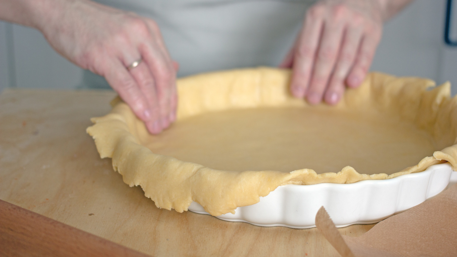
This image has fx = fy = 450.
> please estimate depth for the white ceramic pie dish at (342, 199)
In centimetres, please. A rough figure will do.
Around 33 cm.
